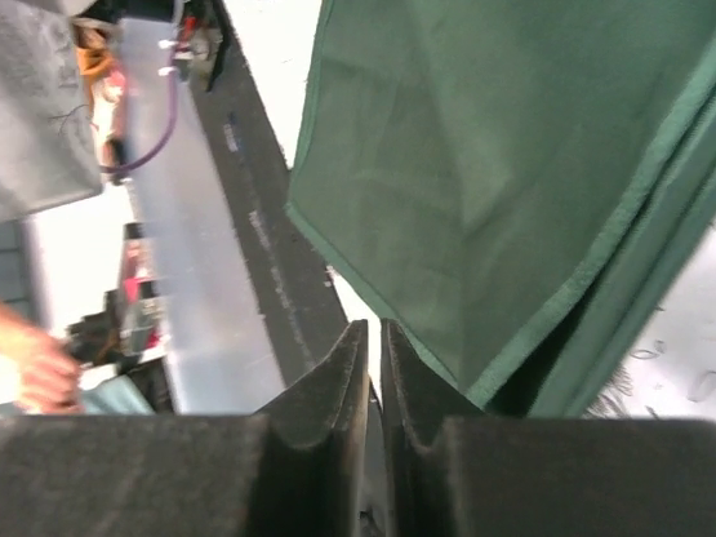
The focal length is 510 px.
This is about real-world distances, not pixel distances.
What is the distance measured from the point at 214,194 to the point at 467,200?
34.2cm

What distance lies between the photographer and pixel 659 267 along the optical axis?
0.500 feet

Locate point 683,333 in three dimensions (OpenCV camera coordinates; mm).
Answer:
(100, 20, 151)

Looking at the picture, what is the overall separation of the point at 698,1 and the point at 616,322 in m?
0.097

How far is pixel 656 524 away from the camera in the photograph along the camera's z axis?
29 millimetres

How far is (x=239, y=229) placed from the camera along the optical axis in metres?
0.457

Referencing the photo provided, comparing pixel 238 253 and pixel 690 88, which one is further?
pixel 238 253

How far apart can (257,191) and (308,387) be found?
338 millimetres

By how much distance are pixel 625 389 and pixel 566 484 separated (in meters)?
0.162

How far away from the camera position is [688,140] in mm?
137

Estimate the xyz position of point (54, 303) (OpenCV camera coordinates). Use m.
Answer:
(-1.210, 0.141, 2.057)

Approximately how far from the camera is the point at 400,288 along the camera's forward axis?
10.48 inches

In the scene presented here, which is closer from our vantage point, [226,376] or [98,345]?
[226,376]

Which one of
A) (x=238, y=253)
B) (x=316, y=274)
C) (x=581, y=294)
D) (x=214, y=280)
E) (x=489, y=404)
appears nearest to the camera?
(x=581, y=294)

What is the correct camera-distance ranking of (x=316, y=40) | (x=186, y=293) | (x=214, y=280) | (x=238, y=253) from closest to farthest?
(x=316, y=40), (x=238, y=253), (x=214, y=280), (x=186, y=293)

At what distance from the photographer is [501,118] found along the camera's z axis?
19.7cm

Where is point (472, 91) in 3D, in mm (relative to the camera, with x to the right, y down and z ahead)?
(48, -73, 207)

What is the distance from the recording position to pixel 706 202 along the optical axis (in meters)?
0.139

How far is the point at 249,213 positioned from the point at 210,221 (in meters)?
0.109

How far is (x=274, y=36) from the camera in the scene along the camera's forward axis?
0.352 metres

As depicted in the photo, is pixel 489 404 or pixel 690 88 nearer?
pixel 690 88

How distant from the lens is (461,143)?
216 mm
